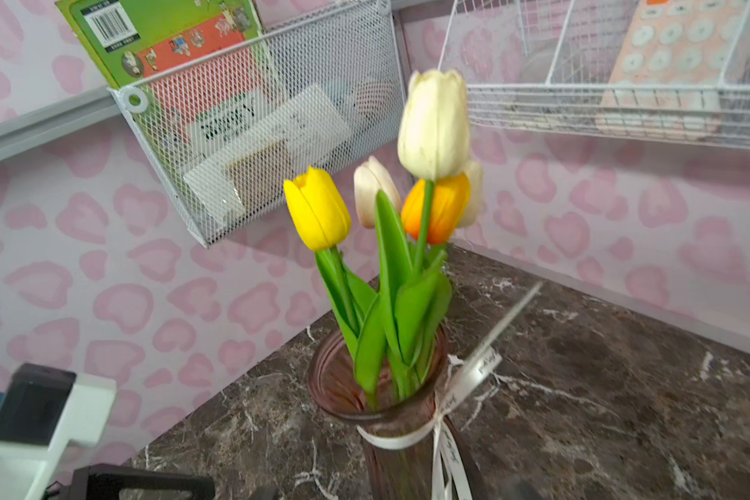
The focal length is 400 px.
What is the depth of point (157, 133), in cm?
41.4
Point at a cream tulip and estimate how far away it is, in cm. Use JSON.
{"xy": [432, 126], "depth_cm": 17.6}
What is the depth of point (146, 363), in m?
0.597
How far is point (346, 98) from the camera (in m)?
0.547
